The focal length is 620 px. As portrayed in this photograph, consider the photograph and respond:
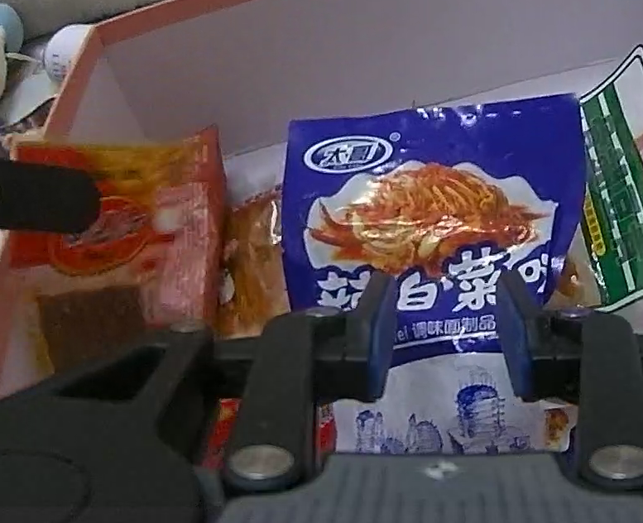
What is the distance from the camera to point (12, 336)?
0.202 metres

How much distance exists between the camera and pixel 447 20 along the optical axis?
0.329 metres

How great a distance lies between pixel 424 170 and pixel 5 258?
16.0 centimetres

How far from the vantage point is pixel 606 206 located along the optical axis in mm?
216

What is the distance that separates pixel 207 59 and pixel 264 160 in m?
0.076

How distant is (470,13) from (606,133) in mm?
142

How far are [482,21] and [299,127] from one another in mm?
161

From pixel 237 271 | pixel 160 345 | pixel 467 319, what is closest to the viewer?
pixel 160 345

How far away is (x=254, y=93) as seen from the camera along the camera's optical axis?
359 millimetres

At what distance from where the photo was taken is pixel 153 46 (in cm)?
32.7

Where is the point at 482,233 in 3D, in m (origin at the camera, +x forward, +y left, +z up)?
(0.202, -0.054, 0.009)

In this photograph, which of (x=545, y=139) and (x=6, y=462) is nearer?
(x=6, y=462)

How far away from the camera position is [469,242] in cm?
20.2

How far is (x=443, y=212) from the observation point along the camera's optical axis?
0.208m

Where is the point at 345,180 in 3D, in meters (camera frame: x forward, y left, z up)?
(0.225, -0.009, 0.030)

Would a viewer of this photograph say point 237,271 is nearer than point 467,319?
No

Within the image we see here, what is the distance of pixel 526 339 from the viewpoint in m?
0.100

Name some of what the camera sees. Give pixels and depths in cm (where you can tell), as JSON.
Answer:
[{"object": "red-orange packet", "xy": [136, 239]}, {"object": "blue noodle packet", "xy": [434, 189], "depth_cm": 21.2}]
